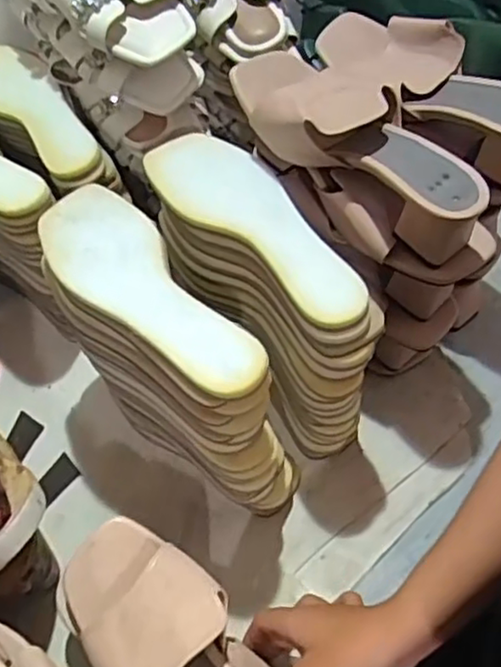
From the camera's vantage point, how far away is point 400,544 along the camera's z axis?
559 mm

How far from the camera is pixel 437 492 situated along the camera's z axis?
58.0 cm

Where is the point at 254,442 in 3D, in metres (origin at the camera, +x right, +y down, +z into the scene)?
(0.004, 0.082, 0.499)

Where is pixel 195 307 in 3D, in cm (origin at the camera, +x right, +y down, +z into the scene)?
(-3.8, -1.8, 47.6)

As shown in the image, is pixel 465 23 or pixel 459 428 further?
pixel 465 23

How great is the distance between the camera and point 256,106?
1.679 ft

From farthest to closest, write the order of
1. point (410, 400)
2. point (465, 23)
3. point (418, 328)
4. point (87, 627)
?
1. point (465, 23)
2. point (410, 400)
3. point (418, 328)
4. point (87, 627)

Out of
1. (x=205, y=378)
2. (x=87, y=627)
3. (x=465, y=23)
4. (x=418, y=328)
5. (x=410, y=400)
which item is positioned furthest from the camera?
(x=465, y=23)

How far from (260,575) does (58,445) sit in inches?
9.53

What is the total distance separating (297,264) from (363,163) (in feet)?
0.307

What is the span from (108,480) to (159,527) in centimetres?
7.6

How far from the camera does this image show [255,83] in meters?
0.516

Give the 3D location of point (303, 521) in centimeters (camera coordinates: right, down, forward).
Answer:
(4.8, 16.7, 58.9)

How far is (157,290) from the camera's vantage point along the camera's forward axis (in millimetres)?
492

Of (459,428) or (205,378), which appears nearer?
(205,378)

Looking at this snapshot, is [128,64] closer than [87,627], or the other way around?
[87,627]

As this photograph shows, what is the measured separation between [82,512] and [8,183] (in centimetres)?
30.3

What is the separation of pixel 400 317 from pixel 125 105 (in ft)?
1.069

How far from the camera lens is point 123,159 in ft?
2.354

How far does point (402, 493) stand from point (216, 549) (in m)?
0.174

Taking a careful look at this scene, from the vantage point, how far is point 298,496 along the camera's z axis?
60.0 cm

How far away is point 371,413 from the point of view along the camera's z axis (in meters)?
0.630

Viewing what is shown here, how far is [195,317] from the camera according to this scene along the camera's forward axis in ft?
1.543
